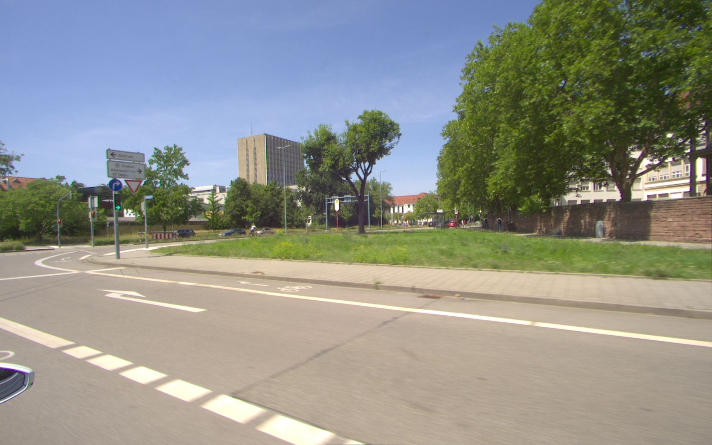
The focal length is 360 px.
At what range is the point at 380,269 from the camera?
12.0 metres

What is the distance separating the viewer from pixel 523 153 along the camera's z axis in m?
25.1

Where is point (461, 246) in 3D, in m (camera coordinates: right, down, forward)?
(5.69, 0.90, 19.63)

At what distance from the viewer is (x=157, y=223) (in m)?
63.1

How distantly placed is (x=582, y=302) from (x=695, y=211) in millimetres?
17179

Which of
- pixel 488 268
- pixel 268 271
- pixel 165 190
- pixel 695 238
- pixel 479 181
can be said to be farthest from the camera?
pixel 165 190

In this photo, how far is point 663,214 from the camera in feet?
65.7

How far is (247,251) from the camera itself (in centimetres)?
1853

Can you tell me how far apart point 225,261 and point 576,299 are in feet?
41.8

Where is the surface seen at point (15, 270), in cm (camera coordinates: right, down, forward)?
(-1376, 159, 1468)

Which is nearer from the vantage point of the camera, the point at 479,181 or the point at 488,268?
the point at 488,268

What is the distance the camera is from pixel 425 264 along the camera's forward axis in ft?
38.7

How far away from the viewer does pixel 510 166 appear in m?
26.8

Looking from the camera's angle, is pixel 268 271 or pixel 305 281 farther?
pixel 268 271

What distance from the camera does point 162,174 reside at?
206 ft

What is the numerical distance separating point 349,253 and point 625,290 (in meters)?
10.0

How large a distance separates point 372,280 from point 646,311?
584 cm

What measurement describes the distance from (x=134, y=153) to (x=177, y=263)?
719 cm

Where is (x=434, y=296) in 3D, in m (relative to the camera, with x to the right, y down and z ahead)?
(1.78, 1.48, 8.31)

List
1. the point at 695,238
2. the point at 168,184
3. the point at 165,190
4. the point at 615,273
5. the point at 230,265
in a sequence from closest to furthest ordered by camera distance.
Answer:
the point at 615,273 < the point at 230,265 < the point at 695,238 < the point at 165,190 < the point at 168,184

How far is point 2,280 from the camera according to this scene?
37.8 feet

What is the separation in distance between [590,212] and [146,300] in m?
28.1

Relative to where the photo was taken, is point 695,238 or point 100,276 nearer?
point 100,276
